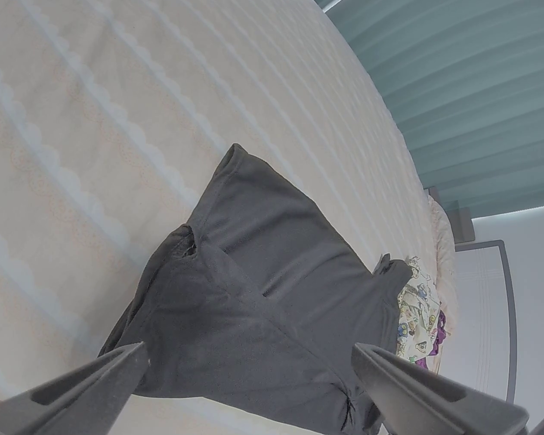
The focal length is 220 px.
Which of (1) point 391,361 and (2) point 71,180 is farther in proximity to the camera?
(2) point 71,180

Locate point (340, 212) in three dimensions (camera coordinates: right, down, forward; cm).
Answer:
(12.6, -1.0, 41.1)

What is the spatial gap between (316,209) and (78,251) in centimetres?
30.0

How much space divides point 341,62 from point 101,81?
2.676ft

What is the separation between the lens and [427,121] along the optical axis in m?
1.257

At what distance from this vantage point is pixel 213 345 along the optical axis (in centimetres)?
18.3

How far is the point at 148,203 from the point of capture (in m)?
0.181

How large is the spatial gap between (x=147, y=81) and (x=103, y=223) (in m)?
0.165

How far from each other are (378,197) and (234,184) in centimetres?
47.4

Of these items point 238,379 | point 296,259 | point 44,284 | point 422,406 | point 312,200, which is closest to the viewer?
point 422,406

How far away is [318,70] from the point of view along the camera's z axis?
0.529 m

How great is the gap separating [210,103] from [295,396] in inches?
15.37

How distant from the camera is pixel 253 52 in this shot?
0.351 m

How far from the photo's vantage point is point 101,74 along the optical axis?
169mm

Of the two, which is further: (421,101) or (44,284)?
(421,101)

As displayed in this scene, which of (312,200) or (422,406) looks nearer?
(422,406)

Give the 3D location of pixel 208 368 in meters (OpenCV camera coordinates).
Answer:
(-0.056, 0.139, 0.173)

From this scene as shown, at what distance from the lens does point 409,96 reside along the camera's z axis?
47.61 inches

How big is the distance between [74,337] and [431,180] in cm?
199.9

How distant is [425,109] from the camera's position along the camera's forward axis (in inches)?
47.88

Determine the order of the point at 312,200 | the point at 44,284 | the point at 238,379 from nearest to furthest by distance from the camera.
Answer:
the point at 44,284 → the point at 238,379 → the point at 312,200

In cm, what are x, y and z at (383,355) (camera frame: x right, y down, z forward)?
(4.6, 5.3, 7.4)

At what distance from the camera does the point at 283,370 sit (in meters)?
0.233
